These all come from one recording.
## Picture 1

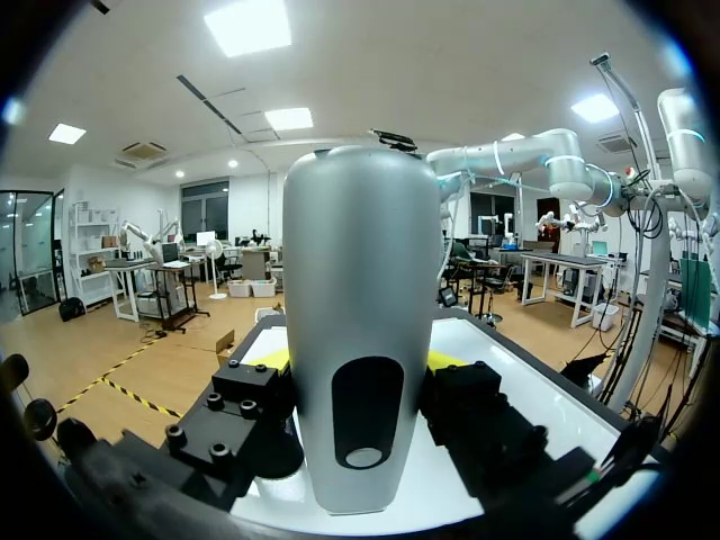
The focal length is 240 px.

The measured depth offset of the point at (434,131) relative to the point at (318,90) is 1.10 m.
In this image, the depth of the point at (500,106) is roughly 2.13 m.
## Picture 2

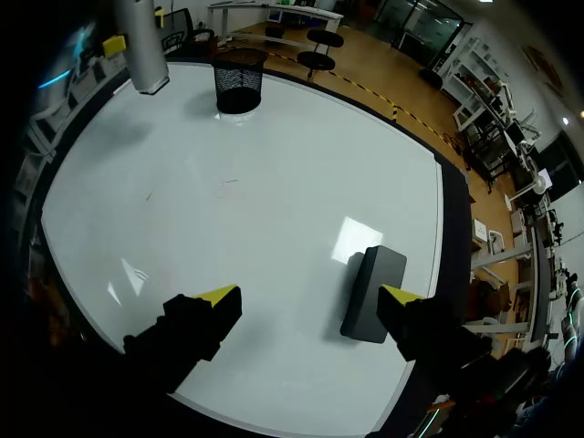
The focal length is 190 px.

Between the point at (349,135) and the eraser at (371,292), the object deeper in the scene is the point at (349,135).
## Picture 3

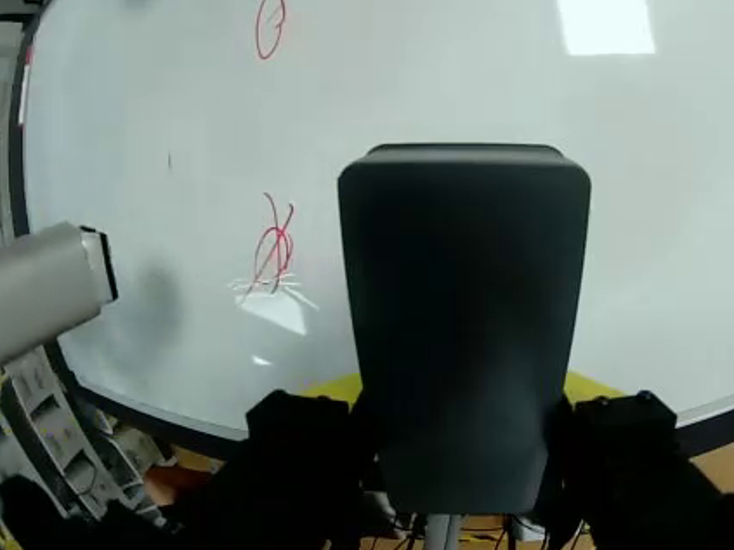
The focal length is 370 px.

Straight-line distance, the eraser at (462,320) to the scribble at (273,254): 0.17 m.
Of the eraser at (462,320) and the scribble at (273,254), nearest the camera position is the eraser.
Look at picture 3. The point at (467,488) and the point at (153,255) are 0.28 m apart.
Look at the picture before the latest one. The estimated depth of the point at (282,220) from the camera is 0.23 m.
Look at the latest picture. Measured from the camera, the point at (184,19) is 0.20 m away.
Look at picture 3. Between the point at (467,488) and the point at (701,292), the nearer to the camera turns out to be the point at (467,488).
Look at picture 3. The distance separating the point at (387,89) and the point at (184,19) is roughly 0.18 m.
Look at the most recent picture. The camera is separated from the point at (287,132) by 0.20 m.
